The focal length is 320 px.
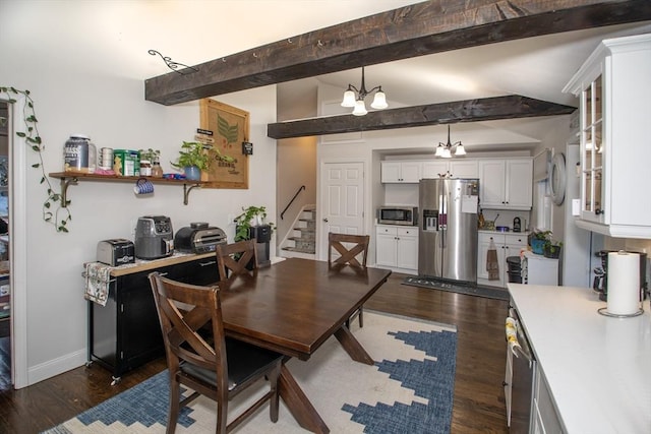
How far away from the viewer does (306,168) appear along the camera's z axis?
7508mm

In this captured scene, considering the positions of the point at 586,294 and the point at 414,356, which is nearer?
the point at 586,294

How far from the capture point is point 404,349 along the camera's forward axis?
2.92m

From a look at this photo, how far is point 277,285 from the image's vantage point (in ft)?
7.41

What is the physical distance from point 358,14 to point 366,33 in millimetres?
345

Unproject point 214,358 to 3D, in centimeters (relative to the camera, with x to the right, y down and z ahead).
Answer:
(-53, 68, 155)

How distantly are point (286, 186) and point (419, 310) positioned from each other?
3.92 metres

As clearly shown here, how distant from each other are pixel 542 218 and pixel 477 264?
1143 millimetres

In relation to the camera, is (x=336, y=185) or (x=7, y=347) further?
(x=336, y=185)

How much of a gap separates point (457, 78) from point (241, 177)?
271 centimetres

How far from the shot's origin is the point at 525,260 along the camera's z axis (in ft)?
11.4

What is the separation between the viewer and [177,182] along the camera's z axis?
10.5ft

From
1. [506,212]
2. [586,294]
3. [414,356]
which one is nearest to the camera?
[586,294]

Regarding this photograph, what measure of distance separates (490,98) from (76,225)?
426 cm

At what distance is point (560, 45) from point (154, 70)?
3.28 m

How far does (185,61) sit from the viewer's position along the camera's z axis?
3.30 m

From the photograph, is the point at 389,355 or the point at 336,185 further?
the point at 336,185

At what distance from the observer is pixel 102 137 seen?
2.72 metres

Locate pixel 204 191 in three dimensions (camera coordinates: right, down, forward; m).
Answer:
(-1.37, -0.29, 3.67)

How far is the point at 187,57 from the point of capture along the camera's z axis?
10.8 feet

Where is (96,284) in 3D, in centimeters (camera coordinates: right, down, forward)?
(-177, 52, 250)

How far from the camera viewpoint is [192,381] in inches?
65.0

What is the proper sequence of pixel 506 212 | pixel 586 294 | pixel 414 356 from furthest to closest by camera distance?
pixel 506 212 → pixel 414 356 → pixel 586 294
